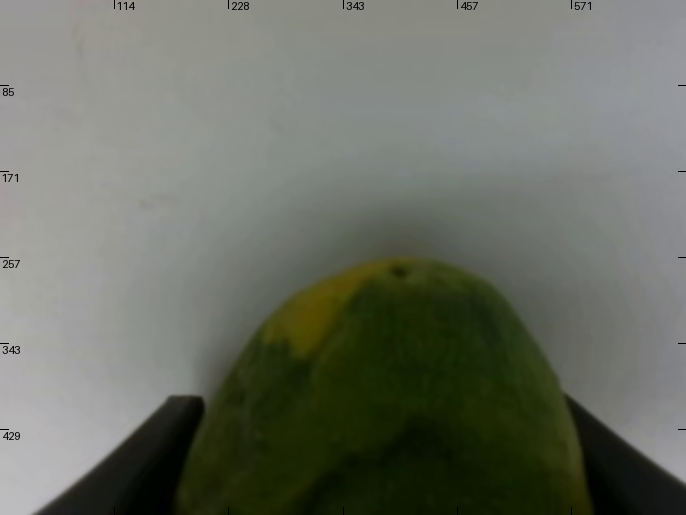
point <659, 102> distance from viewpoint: 13 cm
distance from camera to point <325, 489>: 8 cm
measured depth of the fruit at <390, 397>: 9 cm
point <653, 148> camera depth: 13 cm
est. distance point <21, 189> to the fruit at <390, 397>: 9 cm
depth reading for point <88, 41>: 13 cm
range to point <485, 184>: 13 cm
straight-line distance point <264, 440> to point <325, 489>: 1 cm
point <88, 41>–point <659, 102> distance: 11 cm
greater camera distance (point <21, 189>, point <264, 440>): Point <21, 189>
